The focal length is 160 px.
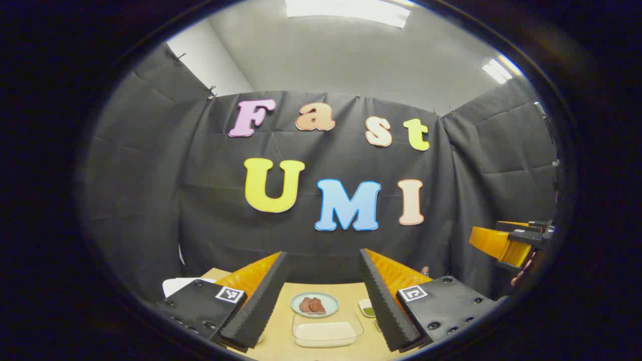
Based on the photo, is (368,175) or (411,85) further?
(411,85)

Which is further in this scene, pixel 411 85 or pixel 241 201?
pixel 411 85

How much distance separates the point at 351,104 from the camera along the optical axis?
0.95 meters

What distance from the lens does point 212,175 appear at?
83.3 cm

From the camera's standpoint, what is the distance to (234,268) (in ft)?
2.51

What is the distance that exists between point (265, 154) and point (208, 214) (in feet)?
1.83

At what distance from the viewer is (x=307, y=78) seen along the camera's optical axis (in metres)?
2.05

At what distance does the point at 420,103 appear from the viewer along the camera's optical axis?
2028 millimetres

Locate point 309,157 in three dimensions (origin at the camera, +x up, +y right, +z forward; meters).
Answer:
(0.163, -0.074, 0.898)

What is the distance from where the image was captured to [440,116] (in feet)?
2.47

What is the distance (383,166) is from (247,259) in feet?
3.38

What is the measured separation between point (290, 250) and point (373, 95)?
2.69m

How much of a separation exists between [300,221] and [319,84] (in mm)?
2434

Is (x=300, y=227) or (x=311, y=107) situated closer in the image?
(x=300, y=227)

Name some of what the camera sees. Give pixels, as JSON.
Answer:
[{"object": "clear rectangular dish", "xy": [326, 331]}]

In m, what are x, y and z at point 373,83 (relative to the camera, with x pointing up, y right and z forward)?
(1.727, 0.790, 1.914)

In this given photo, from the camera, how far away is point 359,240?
807 mm

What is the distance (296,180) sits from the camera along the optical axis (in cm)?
86.5
